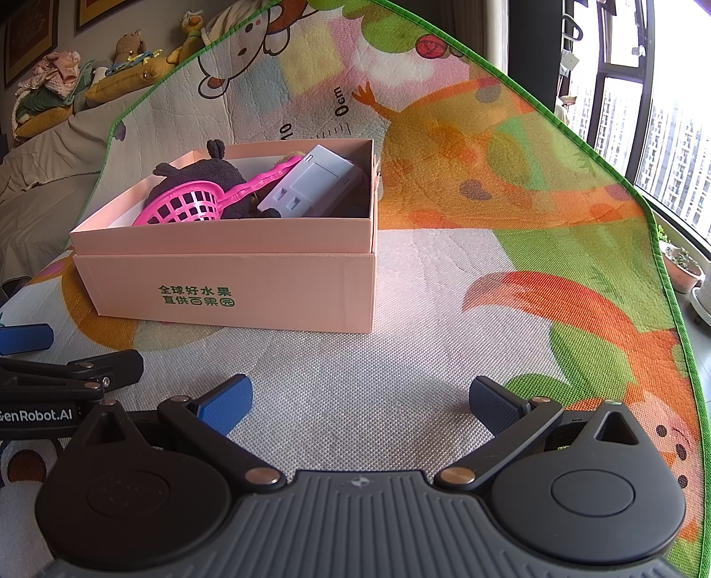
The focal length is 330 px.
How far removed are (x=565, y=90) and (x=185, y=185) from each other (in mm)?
3837

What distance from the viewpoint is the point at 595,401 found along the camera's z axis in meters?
0.140

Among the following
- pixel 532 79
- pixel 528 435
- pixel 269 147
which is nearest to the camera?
pixel 528 435

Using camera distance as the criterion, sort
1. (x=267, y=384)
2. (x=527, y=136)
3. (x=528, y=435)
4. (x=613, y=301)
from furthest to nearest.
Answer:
(x=527, y=136) → (x=613, y=301) → (x=267, y=384) → (x=528, y=435)

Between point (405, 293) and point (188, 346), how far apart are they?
13.9 cm

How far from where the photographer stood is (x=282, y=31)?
0.390 metres

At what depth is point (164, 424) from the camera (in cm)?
7.4

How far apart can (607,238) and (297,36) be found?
505mm

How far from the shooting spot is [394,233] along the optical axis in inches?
11.08

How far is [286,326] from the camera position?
18.0 cm

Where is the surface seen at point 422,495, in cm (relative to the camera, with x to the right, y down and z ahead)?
(1.1, 3.3, 4.9)

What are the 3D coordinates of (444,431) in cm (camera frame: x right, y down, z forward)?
(3.7, 5.8, 13.7)

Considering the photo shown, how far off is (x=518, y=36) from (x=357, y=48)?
69.5 cm

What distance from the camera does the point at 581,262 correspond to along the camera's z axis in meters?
0.249

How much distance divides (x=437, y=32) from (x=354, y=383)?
1.453ft

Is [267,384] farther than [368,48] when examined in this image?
No

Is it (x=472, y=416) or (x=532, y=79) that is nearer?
(x=472, y=416)

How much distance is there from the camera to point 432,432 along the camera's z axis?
0.447 feet

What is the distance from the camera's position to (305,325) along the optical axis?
17.9 centimetres

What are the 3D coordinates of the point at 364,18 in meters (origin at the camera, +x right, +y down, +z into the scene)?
(0.007, -0.401, 0.346)

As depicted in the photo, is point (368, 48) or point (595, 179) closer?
point (595, 179)

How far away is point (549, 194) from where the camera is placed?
1.037ft

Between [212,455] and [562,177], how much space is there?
40.8 cm
